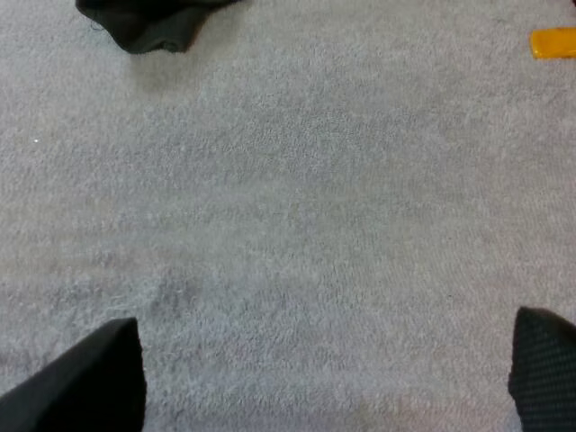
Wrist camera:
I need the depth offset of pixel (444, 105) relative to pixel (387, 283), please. 70 millimeters
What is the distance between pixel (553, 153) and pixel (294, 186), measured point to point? 156 millimeters
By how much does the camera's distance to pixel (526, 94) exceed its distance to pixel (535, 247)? 67 millimeters
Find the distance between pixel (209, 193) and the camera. 334 millimeters
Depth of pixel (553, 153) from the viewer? 329 millimeters
